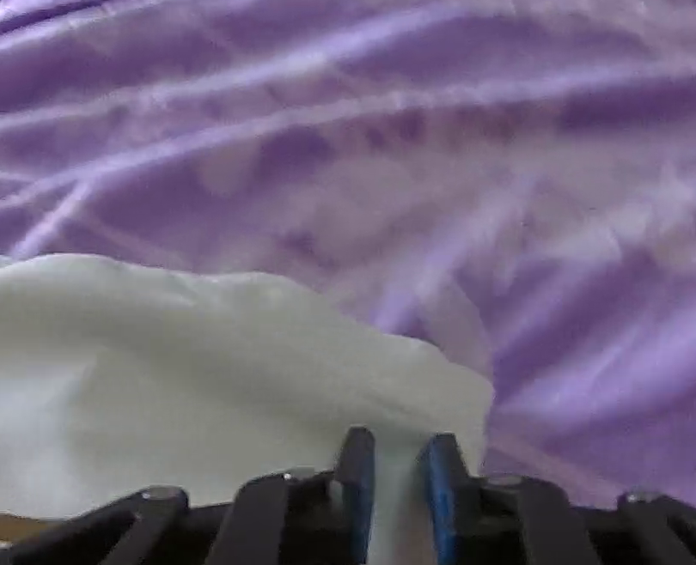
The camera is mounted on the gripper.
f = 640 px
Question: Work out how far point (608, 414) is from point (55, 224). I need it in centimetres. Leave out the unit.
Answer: 20.4

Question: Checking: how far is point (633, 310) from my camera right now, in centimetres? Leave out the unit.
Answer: 20.4

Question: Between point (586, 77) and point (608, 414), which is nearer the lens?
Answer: point (608, 414)

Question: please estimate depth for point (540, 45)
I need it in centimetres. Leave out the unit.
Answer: 29.0

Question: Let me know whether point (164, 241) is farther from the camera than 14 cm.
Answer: Yes

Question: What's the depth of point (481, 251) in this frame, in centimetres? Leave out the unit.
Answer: 22.3

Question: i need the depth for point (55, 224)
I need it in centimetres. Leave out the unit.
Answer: 22.8

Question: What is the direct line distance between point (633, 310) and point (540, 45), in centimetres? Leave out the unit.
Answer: 15.2

